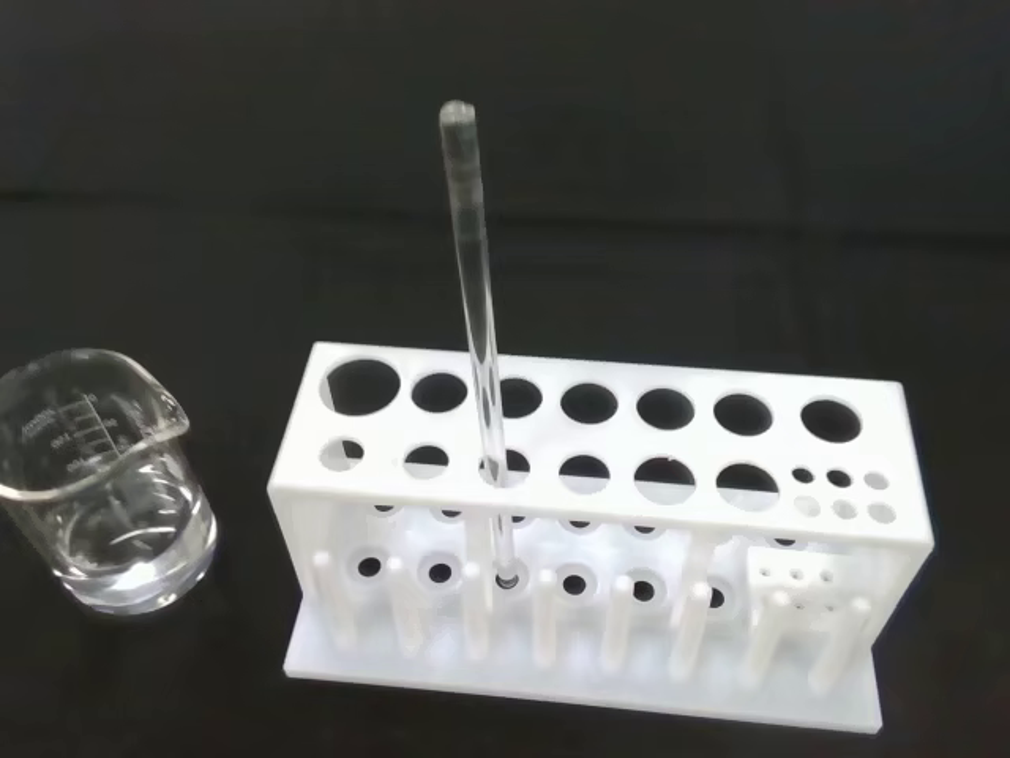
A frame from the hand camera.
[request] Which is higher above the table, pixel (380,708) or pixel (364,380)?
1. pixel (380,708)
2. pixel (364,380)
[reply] 2
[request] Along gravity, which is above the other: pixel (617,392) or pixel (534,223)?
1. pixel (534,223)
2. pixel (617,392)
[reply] 2
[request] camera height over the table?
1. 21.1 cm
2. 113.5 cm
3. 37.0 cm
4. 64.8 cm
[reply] 3
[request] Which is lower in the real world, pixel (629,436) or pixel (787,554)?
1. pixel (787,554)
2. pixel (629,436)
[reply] 1
